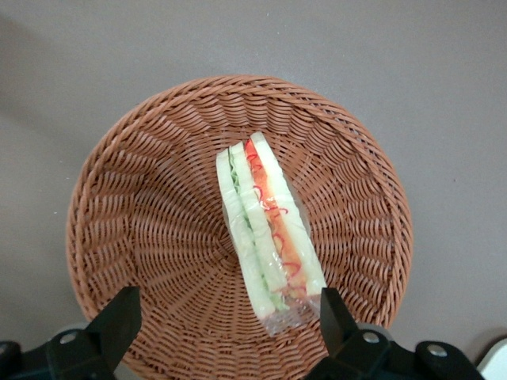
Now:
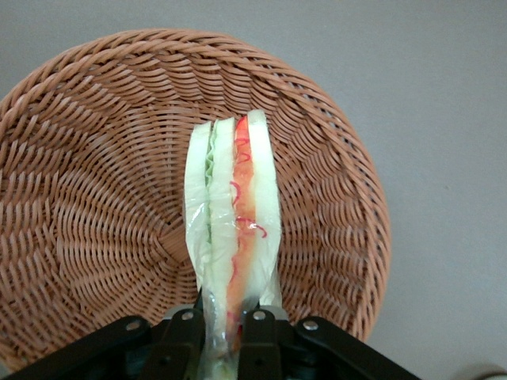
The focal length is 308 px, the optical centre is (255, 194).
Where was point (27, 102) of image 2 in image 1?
[119, 141]
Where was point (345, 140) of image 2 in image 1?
[370, 151]
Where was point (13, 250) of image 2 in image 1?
[106, 258]
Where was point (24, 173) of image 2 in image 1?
[112, 196]
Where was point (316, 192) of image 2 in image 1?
[346, 193]
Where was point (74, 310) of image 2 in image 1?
[152, 305]
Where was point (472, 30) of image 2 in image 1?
[466, 49]
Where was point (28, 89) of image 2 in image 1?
[119, 130]
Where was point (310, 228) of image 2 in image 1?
[342, 223]
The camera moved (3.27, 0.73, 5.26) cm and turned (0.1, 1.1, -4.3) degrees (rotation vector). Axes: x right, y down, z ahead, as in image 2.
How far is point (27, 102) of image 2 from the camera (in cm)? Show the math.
Match in image 1: (119, 141)
Lens distortion: small
Without the rotation = (119, 141) rotated by (-0.1, -1.1, 4.3) degrees = (116, 131)
Disparity in x = 116 − 27 = 89 px
Pixels from centre = 116 − 255 = -139 px
Depth = (focal length × move right − pixels from centre × move ahead) / disparity = (308 × 3.27 − (-139) × 5.26) / 89 = (1007.16 − (-731.14)) / 89 = 1738.3 / 89 = 19.5 cm
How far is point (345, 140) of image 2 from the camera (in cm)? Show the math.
Match in image 1: (370, 151)
Lens distortion: small
Without the rotation = (370, 151) rotated by (-0.1, -1.1, 4.3) degrees = (366, 160)
Disparity in x = 366 − 345 = 21 px
Pixels from centre = 366 − 255 = 111 px
Depth = (focal length × move right − pixels from centre × move ahead) / disparity = (308 × 3.27 − 111 × 5.26) / 21 = (1007.16 − 583.86) / 21 = 423.3 / 21 = 20.2 cm
